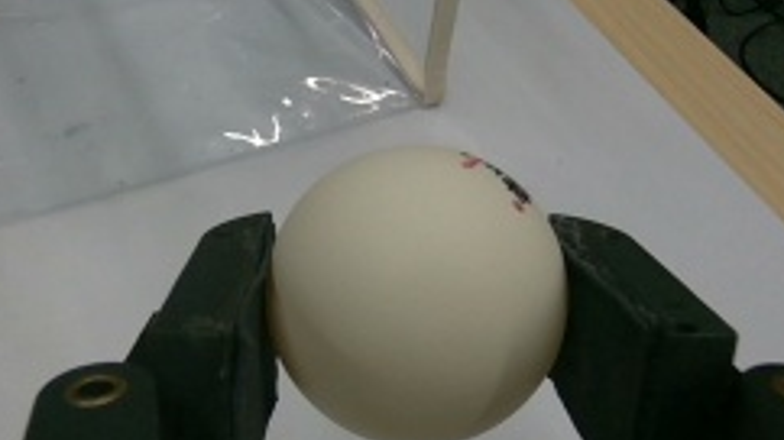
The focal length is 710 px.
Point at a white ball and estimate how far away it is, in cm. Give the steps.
Pixel: (416, 302)
Endpoints: (270, 296), (565, 296)
Size in pixels = 565 − 270 = 295 px
Real size ≈ 3.6 cm
Distance from the camera = focal length × real size ÷ size in pixels = 710 × 3.6 ÷ 295 = 8.7 cm
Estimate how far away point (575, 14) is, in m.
0.393
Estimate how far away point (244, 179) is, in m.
0.289
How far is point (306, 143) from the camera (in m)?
0.306
